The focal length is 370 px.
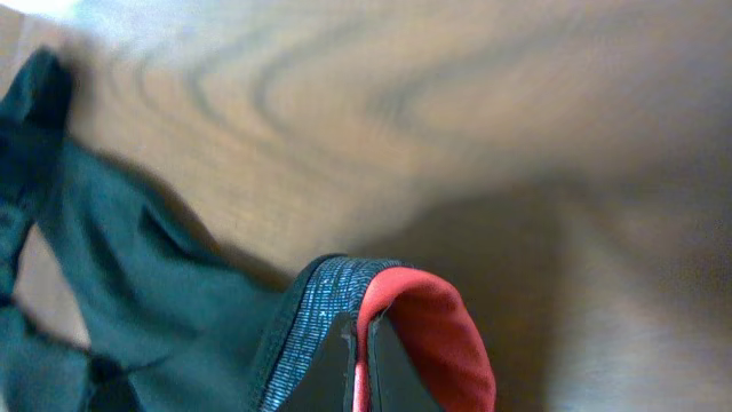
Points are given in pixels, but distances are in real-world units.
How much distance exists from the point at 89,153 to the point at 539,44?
1.552ft

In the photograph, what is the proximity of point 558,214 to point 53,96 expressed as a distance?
0.602 m

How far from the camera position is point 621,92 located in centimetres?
12.6

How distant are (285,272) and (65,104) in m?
0.475

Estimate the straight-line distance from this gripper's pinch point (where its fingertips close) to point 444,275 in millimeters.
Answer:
72

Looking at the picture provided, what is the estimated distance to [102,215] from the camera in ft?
1.249

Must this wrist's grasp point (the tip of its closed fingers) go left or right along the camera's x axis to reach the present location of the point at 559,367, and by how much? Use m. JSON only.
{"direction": "right", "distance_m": 0.069}

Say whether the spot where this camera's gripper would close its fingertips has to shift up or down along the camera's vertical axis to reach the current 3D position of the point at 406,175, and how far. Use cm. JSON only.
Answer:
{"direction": "up", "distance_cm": 4.8}

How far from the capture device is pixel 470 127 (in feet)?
0.517

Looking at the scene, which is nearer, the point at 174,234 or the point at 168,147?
the point at 174,234

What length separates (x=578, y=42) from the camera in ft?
0.446

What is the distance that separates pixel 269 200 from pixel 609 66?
0.596 feet

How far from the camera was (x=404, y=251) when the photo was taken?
170 millimetres

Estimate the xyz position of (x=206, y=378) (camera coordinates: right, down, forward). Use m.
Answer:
(-0.102, 0.113, 0.240)

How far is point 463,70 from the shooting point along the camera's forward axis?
0.531ft

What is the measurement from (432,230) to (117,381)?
12.67 inches

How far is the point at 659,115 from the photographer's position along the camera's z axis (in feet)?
0.392

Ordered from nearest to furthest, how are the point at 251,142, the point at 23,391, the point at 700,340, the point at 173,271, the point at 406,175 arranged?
the point at 700,340 < the point at 406,175 < the point at 251,142 < the point at 173,271 < the point at 23,391

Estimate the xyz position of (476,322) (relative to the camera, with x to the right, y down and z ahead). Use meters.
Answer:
(0.045, 0.047, 0.148)

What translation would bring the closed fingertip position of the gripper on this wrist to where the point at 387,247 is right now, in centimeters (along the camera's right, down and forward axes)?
(1.2, -1.4, 8.1)

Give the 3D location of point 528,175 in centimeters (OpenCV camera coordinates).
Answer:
(6.4, -1.1, 14.2)

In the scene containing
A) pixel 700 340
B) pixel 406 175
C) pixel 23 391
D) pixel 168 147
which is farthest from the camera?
pixel 23 391

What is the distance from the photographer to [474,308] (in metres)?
0.149

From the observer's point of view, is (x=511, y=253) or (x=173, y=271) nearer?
(x=511, y=253)

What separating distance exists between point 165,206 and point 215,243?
3.16 inches

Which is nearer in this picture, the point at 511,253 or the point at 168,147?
the point at 511,253

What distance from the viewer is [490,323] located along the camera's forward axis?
0.145 metres
